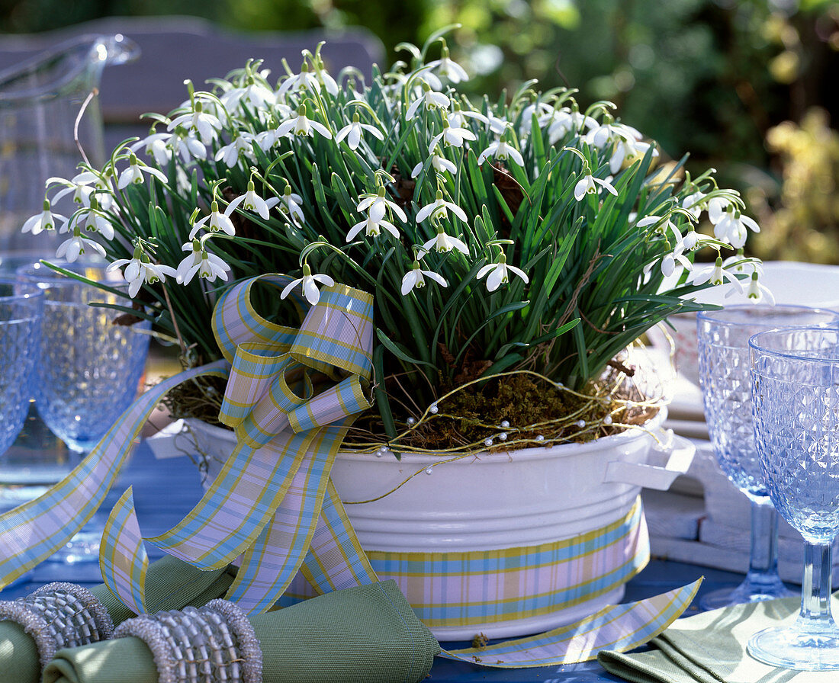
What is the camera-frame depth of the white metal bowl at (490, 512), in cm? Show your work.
Edge pixels: (337, 490), (694, 449)
Real span parallel to the image plane ≈ 20.1 cm
Apparent span = sqrt((694 - 337)^2 + (490 - 449)^2) = 359 px
Focal length ≈ 2150 px
Depth = focal length * real span / apparent span = 2150 * 20.1 / 359 = 120.4 cm
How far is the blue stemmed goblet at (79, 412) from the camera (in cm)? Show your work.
Edge pixels: (44, 265), (79, 562)
Real span parallel to the image plane ≈ 19.1 cm
Apparent span = sqrt((79 - 44)^2 + (562 - 265)^2) = 299 px
Depth = focal length * real span / apparent span = 2150 * 19.1 / 299 = 137.3 cm
